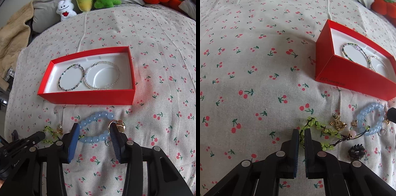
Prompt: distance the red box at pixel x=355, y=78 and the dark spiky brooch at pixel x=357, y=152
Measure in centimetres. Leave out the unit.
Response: 10.3

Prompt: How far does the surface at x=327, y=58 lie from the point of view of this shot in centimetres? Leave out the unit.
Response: 12.7

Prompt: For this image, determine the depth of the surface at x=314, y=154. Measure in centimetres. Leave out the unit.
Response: 7.7

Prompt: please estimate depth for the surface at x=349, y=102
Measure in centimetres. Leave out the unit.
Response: 16.1

